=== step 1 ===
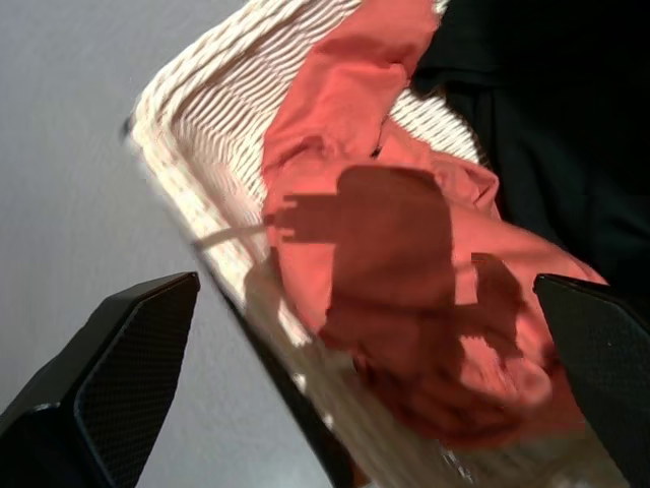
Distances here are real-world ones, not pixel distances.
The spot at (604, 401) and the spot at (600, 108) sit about 0.192 meters from each other.
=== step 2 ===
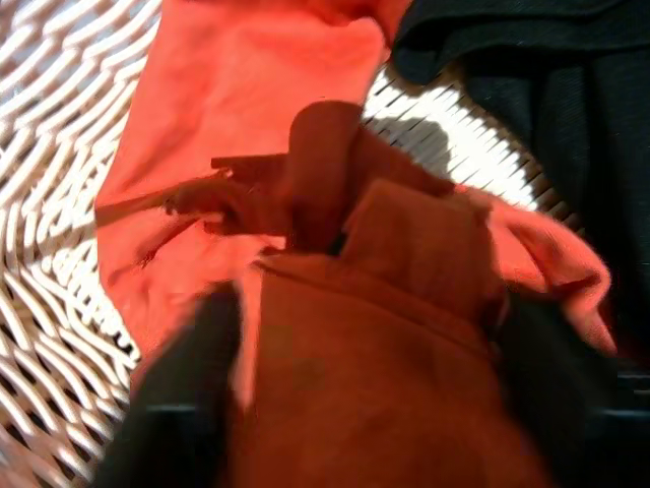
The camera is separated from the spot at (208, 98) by 0.215 meters.
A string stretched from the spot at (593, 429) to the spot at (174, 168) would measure 0.200 meters.
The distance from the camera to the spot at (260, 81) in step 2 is 0.212 meters.
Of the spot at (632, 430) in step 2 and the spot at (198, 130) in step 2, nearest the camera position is the spot at (632, 430) in step 2.
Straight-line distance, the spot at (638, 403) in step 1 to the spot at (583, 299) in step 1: 0.021 meters.
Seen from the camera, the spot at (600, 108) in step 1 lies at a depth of 0.210 meters.
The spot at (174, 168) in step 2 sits 0.207 meters from the camera.
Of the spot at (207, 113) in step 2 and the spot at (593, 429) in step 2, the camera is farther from the spot at (207, 113) in step 2.
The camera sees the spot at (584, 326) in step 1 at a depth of 0.083 meters.
